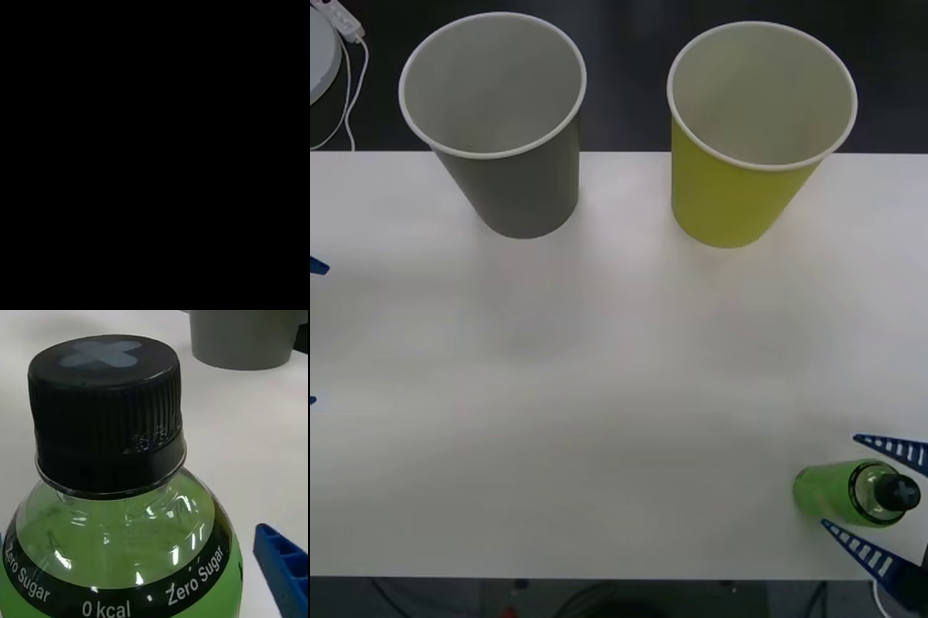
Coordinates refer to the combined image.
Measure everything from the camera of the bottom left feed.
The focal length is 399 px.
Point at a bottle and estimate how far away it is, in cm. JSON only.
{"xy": [124, 543], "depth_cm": 8.0}
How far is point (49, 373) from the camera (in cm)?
7.3
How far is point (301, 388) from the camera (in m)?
0.525
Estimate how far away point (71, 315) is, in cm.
89.4
